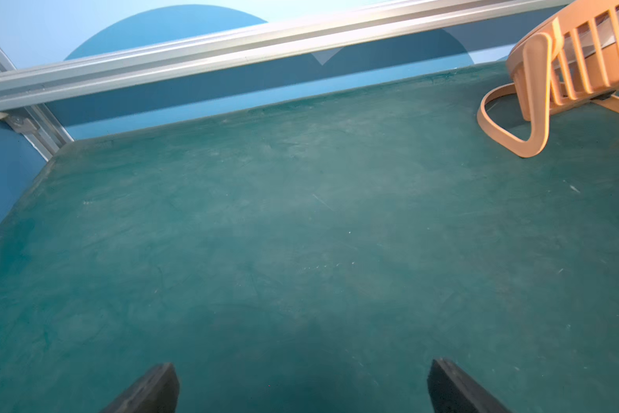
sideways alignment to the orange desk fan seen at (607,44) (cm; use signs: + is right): 22.4
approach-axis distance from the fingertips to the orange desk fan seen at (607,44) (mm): 161
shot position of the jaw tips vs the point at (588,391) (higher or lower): higher
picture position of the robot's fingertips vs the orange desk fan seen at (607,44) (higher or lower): lower
